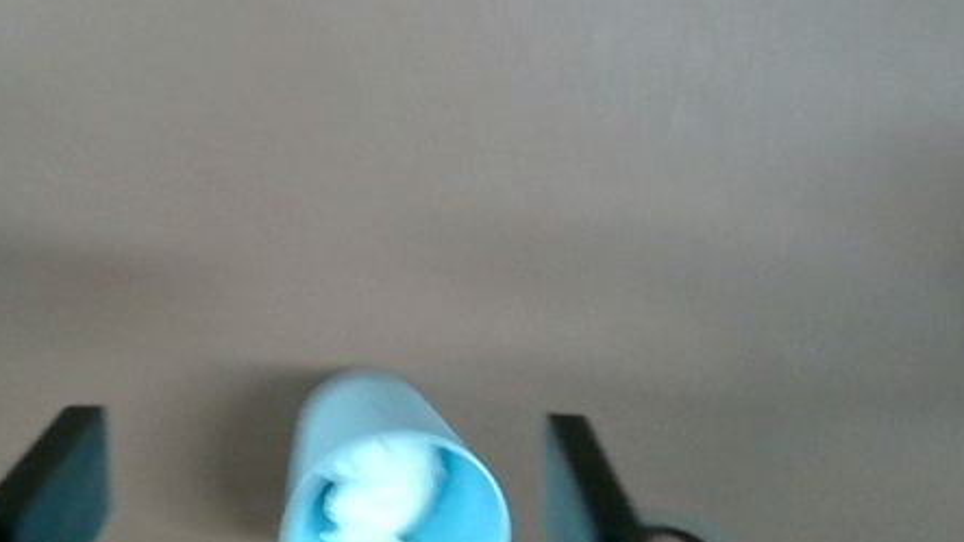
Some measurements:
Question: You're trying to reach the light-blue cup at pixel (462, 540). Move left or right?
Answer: Hmm, right.

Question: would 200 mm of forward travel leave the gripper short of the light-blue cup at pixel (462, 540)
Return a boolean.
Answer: False

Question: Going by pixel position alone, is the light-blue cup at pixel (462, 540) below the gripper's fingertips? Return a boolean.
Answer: True.

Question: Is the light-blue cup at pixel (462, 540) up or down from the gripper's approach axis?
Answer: Move the gripper down.

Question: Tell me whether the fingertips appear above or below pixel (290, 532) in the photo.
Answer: The fingertips appear above pixel (290, 532) in the photo.

